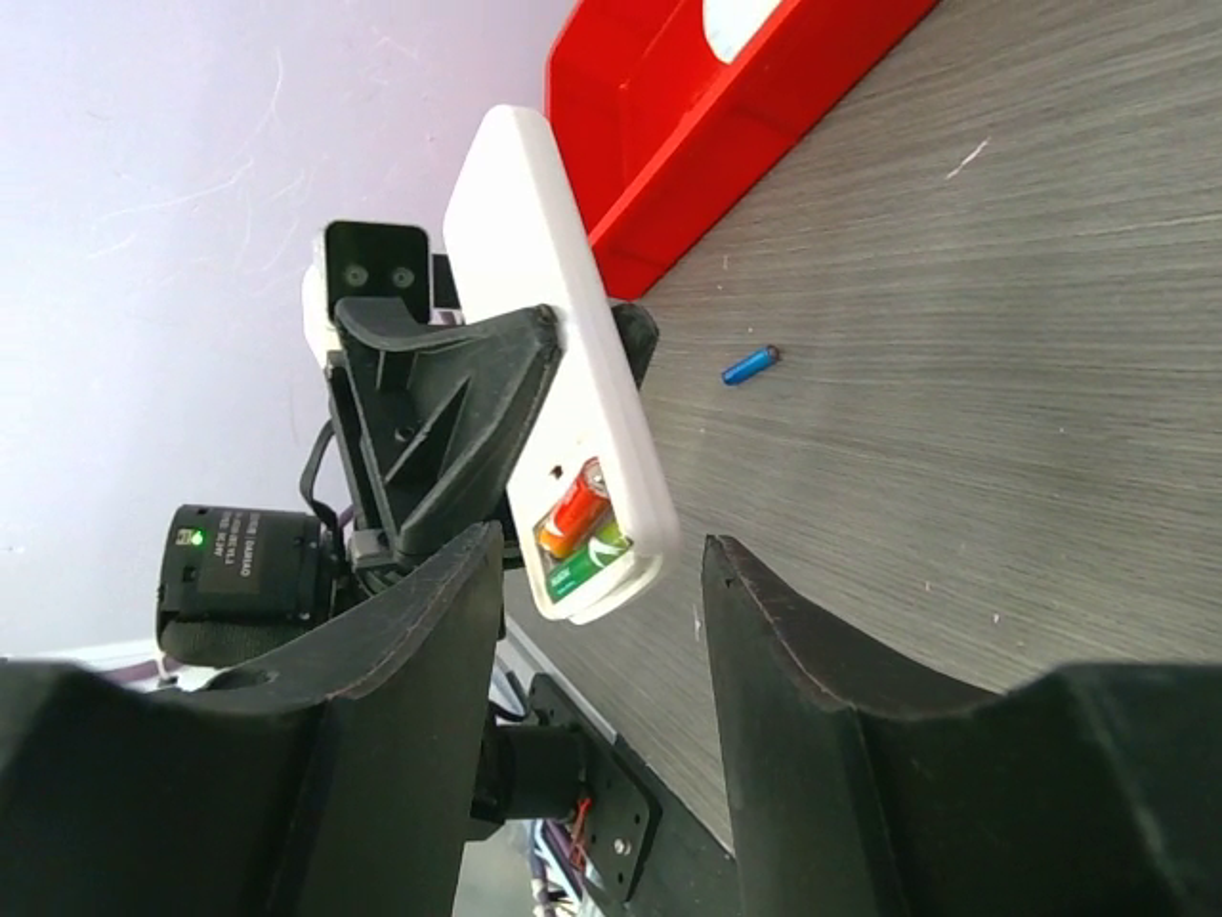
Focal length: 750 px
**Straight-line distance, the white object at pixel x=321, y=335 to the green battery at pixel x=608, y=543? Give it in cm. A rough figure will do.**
18 cm

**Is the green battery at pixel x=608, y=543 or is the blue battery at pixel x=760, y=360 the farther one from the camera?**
the blue battery

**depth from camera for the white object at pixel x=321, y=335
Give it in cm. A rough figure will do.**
28 cm

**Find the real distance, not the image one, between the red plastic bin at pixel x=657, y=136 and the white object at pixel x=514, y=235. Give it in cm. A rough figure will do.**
50 cm

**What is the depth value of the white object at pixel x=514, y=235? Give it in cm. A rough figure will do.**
19 cm

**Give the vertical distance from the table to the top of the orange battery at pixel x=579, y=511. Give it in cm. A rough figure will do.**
21 cm

